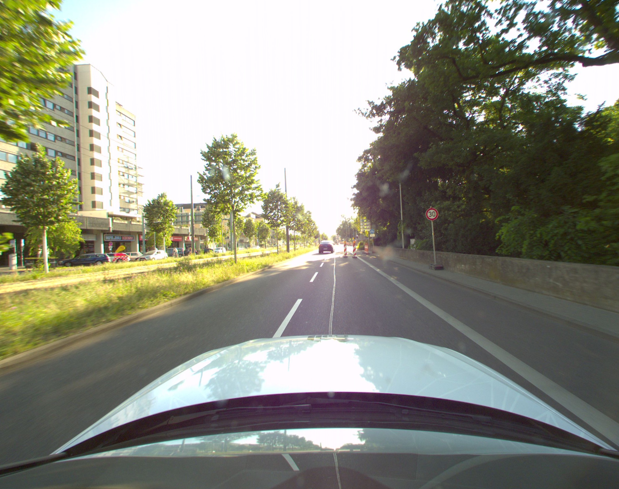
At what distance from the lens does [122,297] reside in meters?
7.11

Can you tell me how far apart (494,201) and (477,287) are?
335cm

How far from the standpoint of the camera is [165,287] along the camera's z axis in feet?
23.8

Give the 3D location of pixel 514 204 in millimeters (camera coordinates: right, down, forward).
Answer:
(6549, -1268, 7600)

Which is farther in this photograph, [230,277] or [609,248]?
[230,277]

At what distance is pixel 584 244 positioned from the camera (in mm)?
5477

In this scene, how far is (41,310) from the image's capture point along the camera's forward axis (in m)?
5.55

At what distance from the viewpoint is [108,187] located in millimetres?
54476

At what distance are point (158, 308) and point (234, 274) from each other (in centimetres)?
563

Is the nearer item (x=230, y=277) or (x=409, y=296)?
(x=409, y=296)

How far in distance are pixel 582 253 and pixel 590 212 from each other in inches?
38.3

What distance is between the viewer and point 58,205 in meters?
15.1

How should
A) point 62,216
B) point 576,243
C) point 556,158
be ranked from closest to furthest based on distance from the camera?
point 576,243, point 556,158, point 62,216

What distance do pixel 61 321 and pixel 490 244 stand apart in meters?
13.1

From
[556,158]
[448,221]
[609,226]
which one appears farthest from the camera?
[448,221]

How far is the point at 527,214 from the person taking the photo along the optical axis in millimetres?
7002

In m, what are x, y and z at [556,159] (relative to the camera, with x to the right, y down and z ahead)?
(7.61, -2.58, 7.23)

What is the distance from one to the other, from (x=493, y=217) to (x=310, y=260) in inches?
600

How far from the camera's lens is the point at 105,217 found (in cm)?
4985

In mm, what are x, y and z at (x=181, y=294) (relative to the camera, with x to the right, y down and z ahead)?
(-3567, 1371, 7300)

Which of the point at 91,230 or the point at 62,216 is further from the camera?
the point at 91,230

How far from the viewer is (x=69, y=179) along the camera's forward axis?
15.9m

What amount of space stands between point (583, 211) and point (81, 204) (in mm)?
23187
